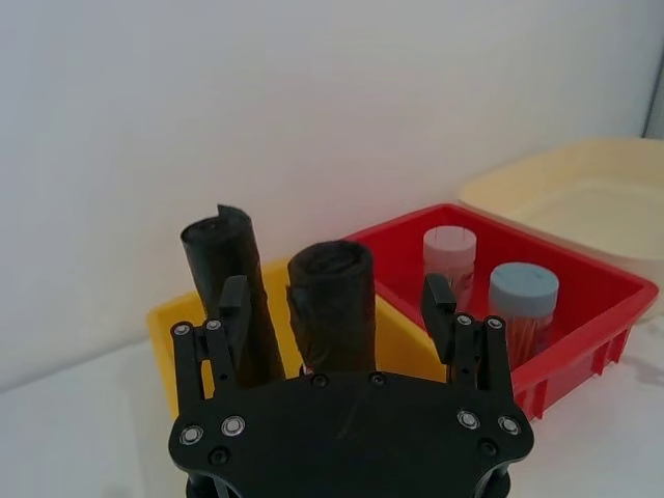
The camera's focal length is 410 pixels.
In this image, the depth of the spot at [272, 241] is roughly 48 cm.
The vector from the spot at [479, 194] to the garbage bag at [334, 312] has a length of 39 cm.
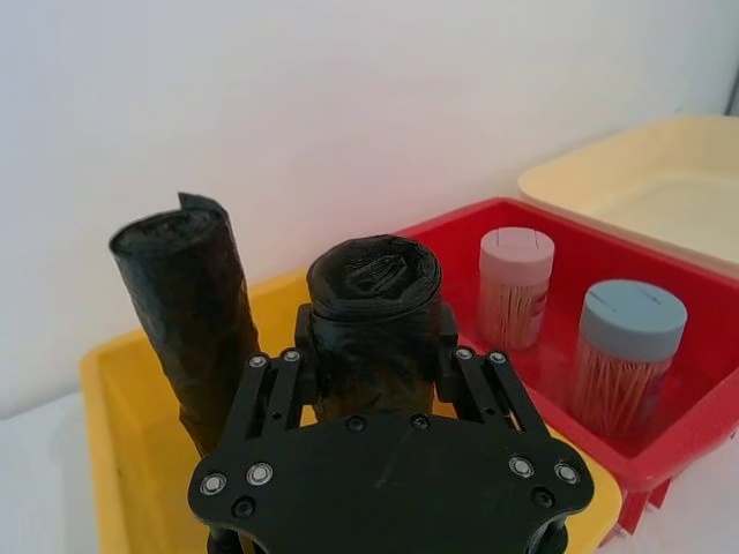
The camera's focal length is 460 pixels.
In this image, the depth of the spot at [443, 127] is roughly 44 cm.
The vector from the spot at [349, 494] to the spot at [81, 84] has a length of 30 cm.
